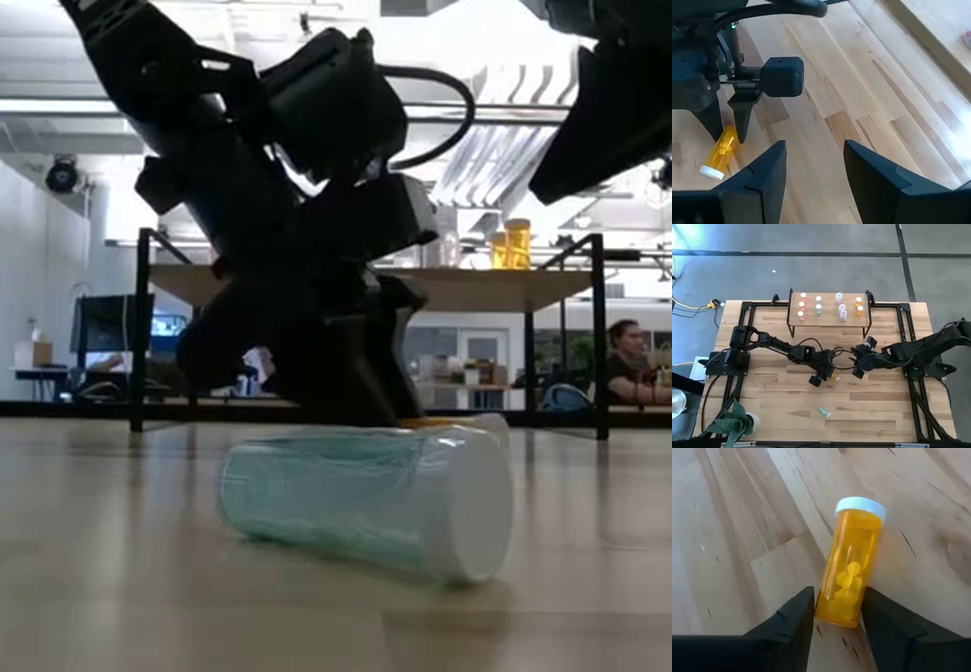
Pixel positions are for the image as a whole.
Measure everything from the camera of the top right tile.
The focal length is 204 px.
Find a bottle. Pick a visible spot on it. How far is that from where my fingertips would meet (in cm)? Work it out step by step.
Where the fingertips would meet: at (819, 147), depth ≈ 10.9 cm
Bottle: at (723, 143), depth ≈ 24.7 cm
Ahead = object depth − fingertip depth = 24.7 − 10.9 = 13.8 cm
Right of the fingertips ≈ -10.3 cm
Down from the fingertips ≈ 1.8 cm
Straight-line distance = √(ahead² + right² + down²) = √(13.8² + (-10.3)² + 1.8²) = 17.3 cm
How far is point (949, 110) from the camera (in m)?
0.327
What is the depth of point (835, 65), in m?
0.342
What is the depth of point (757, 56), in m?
0.333
